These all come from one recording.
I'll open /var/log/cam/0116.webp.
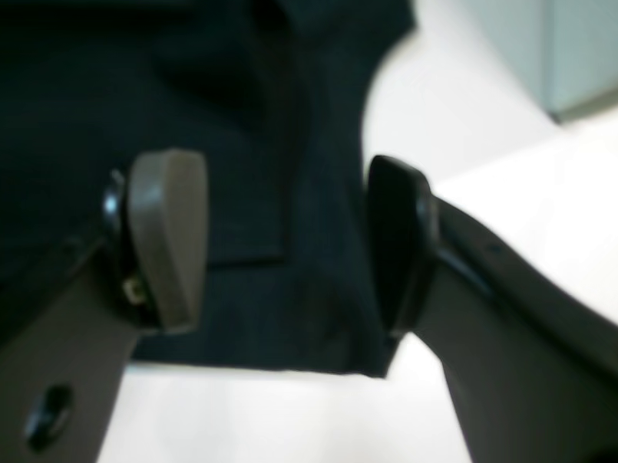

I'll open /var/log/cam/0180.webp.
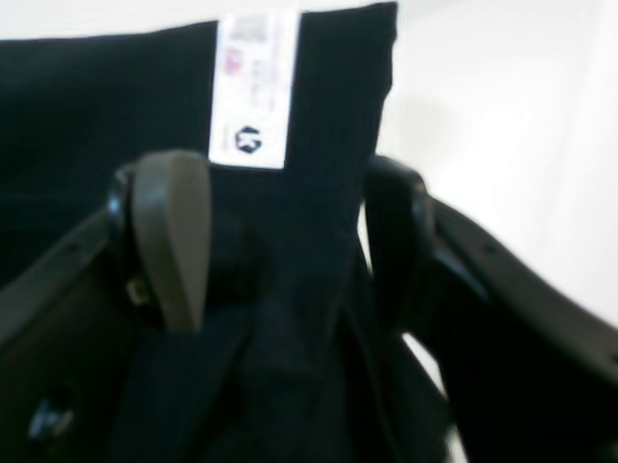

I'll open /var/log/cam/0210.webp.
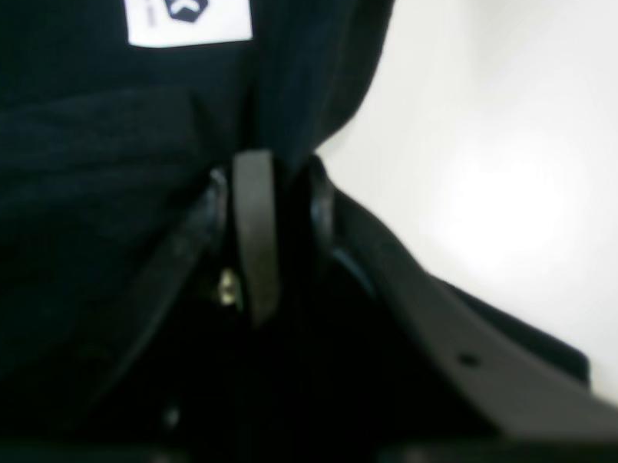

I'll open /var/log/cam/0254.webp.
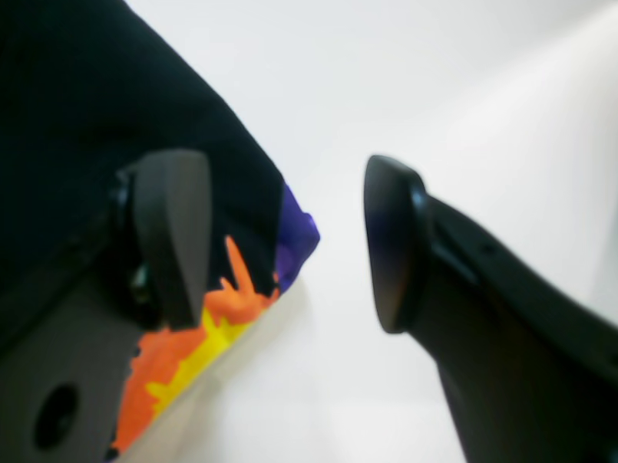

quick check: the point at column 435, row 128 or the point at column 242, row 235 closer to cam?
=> the point at column 242, row 235
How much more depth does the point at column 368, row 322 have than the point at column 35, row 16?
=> 84 mm
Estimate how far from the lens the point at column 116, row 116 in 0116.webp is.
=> 177 mm
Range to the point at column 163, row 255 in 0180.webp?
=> 82 mm
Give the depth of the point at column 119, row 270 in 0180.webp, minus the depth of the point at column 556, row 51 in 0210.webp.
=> -27 mm
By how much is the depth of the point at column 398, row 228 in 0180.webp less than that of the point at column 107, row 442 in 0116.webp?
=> 66 mm
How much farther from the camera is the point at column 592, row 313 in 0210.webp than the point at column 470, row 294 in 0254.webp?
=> 35 mm
